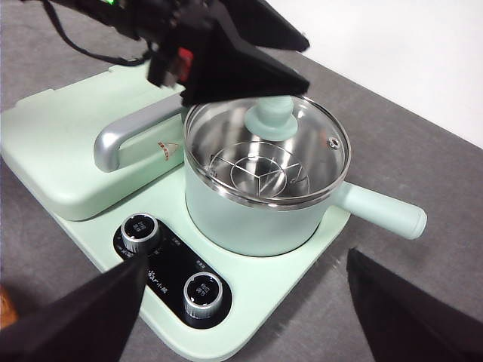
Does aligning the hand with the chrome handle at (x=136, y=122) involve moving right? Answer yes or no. no
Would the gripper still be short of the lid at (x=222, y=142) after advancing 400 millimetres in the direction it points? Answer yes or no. no
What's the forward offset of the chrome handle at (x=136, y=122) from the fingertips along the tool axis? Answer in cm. 22.8
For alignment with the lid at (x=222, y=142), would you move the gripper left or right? left
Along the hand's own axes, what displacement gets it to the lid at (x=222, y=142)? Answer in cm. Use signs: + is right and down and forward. -2.7, 2.2, 24.9
